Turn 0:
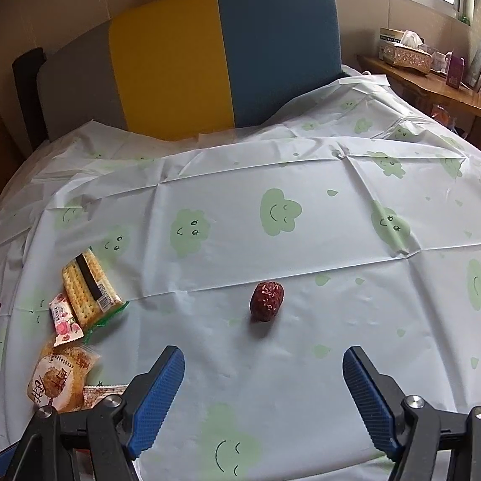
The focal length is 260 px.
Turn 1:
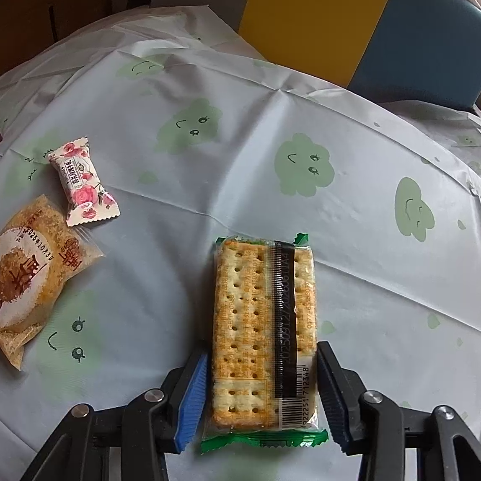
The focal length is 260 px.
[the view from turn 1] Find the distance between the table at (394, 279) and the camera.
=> 15.6 cm.
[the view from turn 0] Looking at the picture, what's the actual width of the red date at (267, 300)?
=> 2.4 cm.
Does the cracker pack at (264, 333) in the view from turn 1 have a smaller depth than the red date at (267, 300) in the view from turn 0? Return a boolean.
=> True
